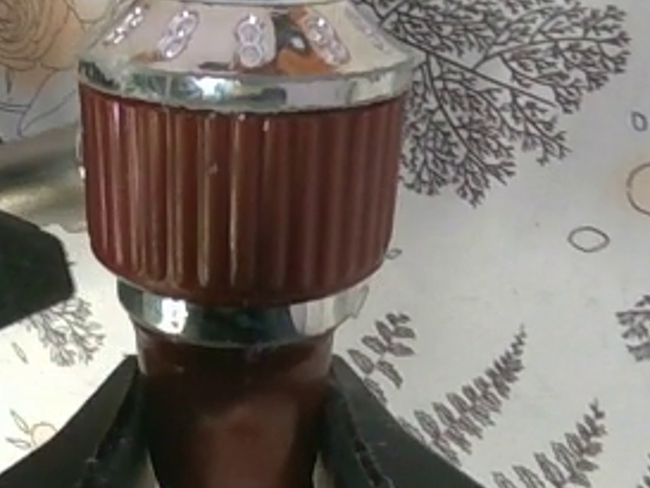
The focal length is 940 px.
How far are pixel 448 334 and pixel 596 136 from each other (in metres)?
0.044

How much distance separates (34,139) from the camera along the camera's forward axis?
0.580ft

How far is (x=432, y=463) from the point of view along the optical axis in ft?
0.327

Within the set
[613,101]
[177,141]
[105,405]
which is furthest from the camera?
[613,101]

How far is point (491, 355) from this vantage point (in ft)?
0.577

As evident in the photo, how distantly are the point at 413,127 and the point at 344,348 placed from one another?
0.045 metres

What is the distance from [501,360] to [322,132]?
0.309ft

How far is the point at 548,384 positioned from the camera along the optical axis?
17.3cm

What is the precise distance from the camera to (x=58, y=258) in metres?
0.158

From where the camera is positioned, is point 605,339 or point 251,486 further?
point 605,339

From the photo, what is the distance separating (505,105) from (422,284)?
36 millimetres

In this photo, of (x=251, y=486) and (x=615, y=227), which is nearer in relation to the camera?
(x=251, y=486)

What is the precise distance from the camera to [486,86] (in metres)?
0.172

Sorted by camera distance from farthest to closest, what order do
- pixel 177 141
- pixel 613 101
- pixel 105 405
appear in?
pixel 613 101, pixel 105 405, pixel 177 141

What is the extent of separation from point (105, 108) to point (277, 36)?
0.019 metres

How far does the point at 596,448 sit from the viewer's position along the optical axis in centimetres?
17.1

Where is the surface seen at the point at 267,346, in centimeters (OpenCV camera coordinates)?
(-0.6, 1.1, 10.2)

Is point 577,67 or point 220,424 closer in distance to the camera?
point 220,424

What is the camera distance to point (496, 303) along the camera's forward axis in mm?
175

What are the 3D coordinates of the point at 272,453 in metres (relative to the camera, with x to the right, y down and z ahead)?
(-0.006, 0.024, 0.108)

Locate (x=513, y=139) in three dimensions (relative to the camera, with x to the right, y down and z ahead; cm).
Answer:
(3.3, -1.9, 17.1)

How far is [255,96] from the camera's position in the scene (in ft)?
0.294

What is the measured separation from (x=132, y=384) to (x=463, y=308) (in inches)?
2.88
